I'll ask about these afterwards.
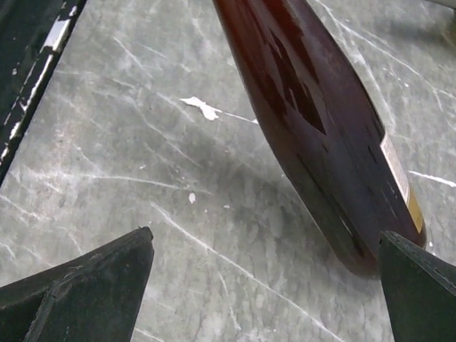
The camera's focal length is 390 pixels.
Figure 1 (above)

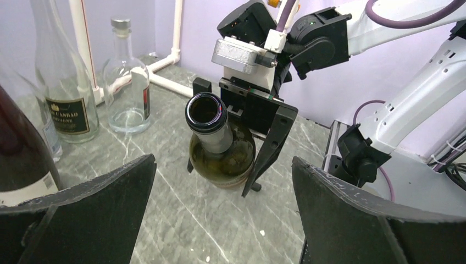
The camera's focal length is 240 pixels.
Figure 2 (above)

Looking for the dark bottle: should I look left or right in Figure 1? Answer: right
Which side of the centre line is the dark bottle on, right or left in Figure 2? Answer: left
